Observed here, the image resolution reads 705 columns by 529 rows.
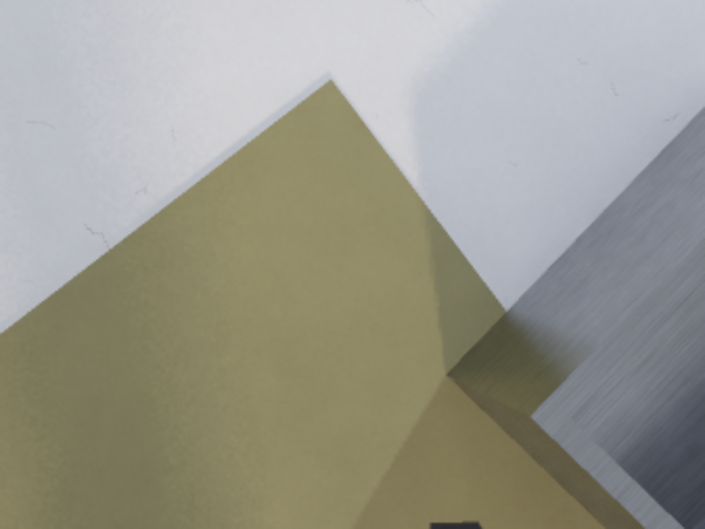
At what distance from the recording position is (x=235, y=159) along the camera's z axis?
0.285 metres

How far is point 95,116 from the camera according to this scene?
278 mm

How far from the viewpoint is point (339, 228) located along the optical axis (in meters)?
0.292

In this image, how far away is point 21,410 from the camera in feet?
0.885

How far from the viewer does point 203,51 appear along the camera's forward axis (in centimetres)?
28.5

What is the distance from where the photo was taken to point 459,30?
304 millimetres

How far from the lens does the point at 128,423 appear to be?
0.910 feet

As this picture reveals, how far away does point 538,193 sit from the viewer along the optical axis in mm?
310

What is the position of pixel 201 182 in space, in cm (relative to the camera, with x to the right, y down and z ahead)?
(-5.9, -3.2, 28.2)

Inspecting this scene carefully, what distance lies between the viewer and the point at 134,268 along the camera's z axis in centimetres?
27.8
